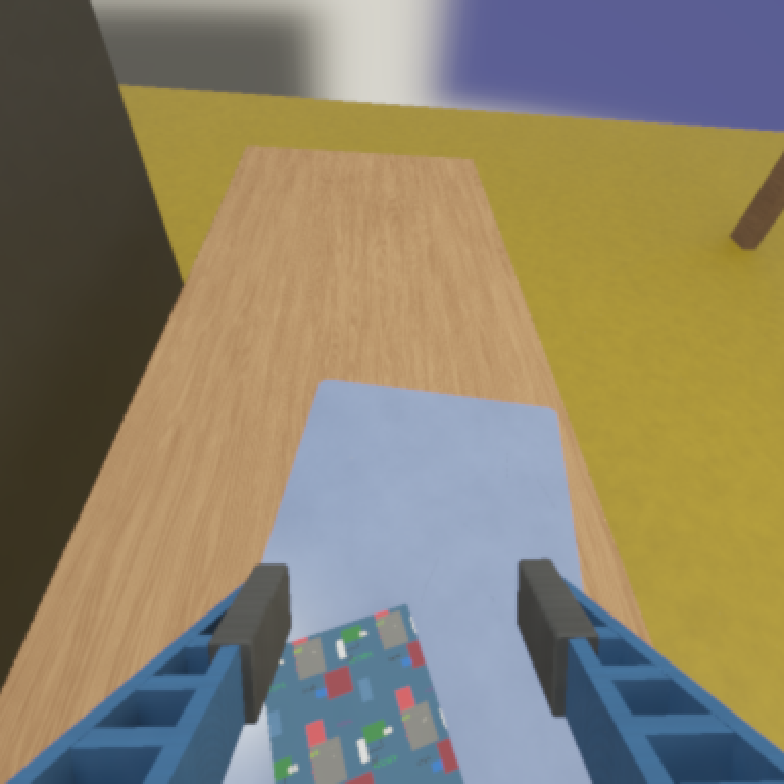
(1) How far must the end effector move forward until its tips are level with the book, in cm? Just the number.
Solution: 20.2
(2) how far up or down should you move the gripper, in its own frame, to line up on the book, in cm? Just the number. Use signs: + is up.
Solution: -21.9
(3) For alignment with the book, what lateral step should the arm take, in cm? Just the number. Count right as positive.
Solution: -3.3
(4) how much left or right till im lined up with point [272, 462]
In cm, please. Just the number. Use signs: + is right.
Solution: -13.7
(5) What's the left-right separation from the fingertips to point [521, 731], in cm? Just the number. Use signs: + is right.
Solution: +9.0
